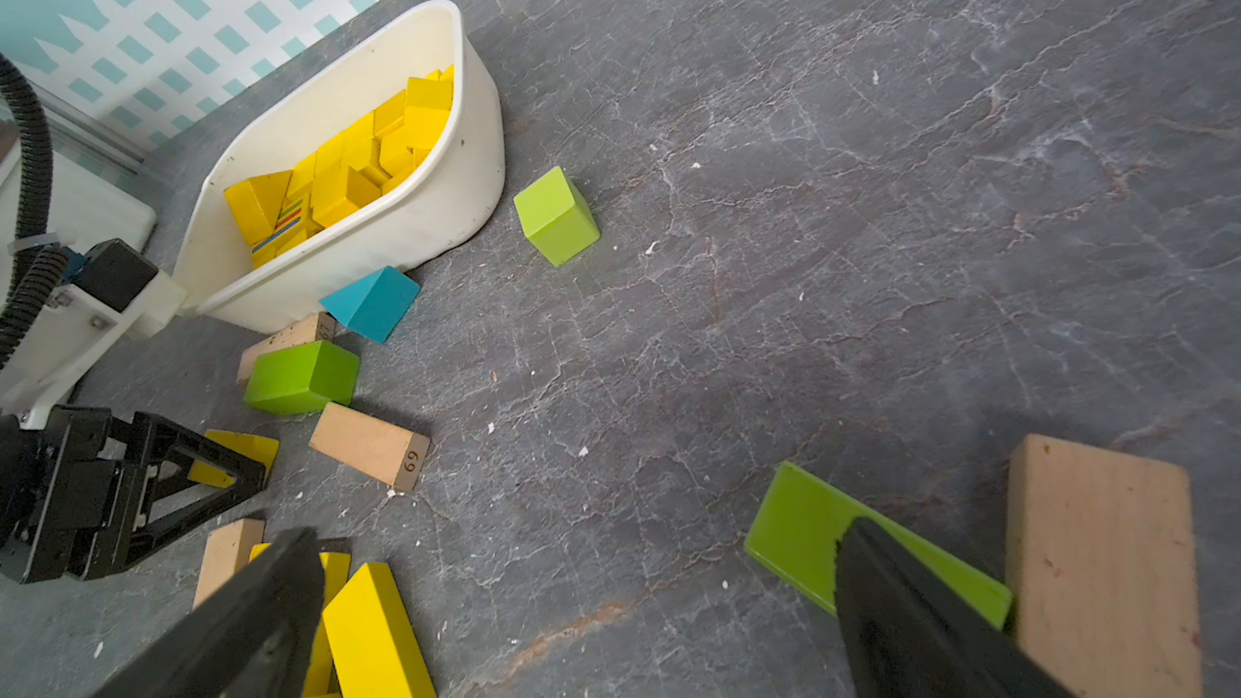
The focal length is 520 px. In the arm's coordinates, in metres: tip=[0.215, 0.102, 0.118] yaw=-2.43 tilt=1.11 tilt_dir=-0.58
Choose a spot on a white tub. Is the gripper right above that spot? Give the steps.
White tub: pixel (437, 208)
Spot straight below the gripper: (730, 601)
Offset right in the picture ≈ -0.123 m
Offset up in the picture ≈ 0.173 m
Picture right, in the arm's axes = (cos(yaw), sin(yaw)) = (cos(-2.43), sin(-2.43)) = (-0.757, -0.653)
Picture up, in the arm's axes = (-sin(yaw), cos(yaw)) = (0.653, -0.757)
Move = offset right × picture right + offset up × picture up = -0.123 × (-0.757, -0.653) + 0.173 × (0.653, -0.757) = (0.206, -0.051) m
New position = tip + move = (0.215, 0.102) + (0.206, -0.051) = (0.421, 0.051) m
Length of the move = √(0.206² + (-0.051)²) = 0.212 m
Lined up (within 0.02 m)? 0.212 ≥ 0.02, so no
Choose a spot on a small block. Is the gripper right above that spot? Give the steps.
Small block: pixel (303, 378)
Spot straight below the gripper: (730, 601)
Offset right in the picture ≈ -0.218 m
Offset up in the picture ≈ 0.102 m
Picture right, in the arm's axes = (cos(yaw), sin(yaw)) = (cos(-2.43), sin(-2.43)) = (-0.757, -0.653)
Picture up, in the arm's axes = (-sin(yaw), cos(yaw)) = (0.653, -0.757)
Move = offset right × picture right + offset up × picture up = -0.218 × (-0.757, -0.653) + 0.102 × (0.653, -0.757) = (0.232, 0.065) m
New position = tip + move = (0.215, 0.102) + (0.232, 0.065) = (0.447, 0.167) m
Length of the move = √(0.232² + 0.065²) = 0.241 m
Lined up (within 0.02 m)? 0.241 ≥ 0.02, so no
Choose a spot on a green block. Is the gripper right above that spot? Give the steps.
Green block: pixel (556, 218)
Spot straight below the gripper: (730, 601)
Offset right in the picture ≈ -0.054 m
Offset up in the picture ≈ 0.151 m
Picture right, in the arm's axes = (cos(yaw), sin(yaw)) = (cos(-2.43), sin(-2.43)) = (-0.757, -0.653)
Picture up, in the arm's axes = (-sin(yaw), cos(yaw)) = (0.653, -0.757)
Move = offset right × picture right + offset up × picture up = -0.054 × (-0.757, -0.653) + 0.151 × (0.653, -0.757) = (0.139, -0.079) m
New position = tip + move = (0.215, 0.102) + (0.139, -0.079) = (0.354, 0.023) m
Length of the move = √(0.139² + (-0.079)²) = 0.160 m
Lined up (within 0.02 m)? 0.160 ≥ 0.02, so no
